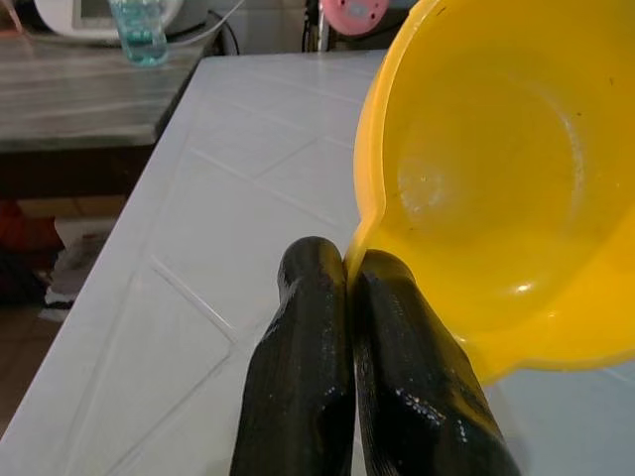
Estimate depth: the surface at (605,81). (in centimetres) Just the number. Answer: 13.3
Check if the surface at (464,260) is closer to camera than the surface at (179,268). True or false? Answer: True.
Which one is more distant from the lens: the surface at (566,457) or the surface at (278,104)? Answer: surface at (278,104)
How far is the surface at (278,104) located from the surface at (566,457)? (in centimetres) Just the number. Answer: 45.3
What is the direct line distance between the surface at (179,268) and the surface at (464,260)? (in centimetres) Just the number. Answer: 17.9
Checking: how far is the surface at (568,185) from my camera right now? (in centimetres) Just the number. Answer: 14.5
